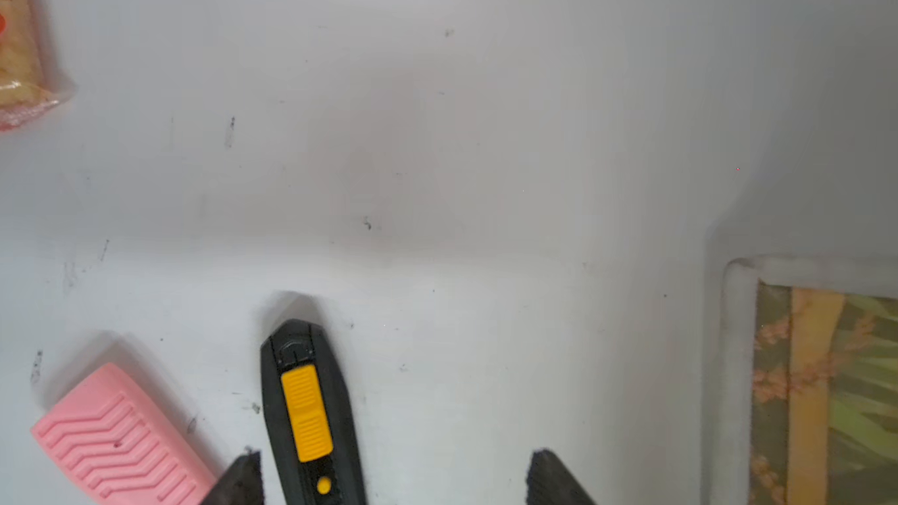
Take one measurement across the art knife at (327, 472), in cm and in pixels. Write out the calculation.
Physical size ≈ 3.1 cm
Endpoints: (280, 481), (361, 466)
Size in the image = √((361 - 280)² + (481 - 466)²) = 82 px
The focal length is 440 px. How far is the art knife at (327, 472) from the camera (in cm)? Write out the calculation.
Depth = focal length · physical size / size in the image = 440 · 3.1 / 82 = 16.6 cm
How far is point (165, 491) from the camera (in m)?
0.160
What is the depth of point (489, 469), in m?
0.189
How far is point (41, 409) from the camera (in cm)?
17.1
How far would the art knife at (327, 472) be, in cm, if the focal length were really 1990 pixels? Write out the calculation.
Depth = focal length · physical size / size in the image = 1990 · 3.1 / 82 = 75.2 cm
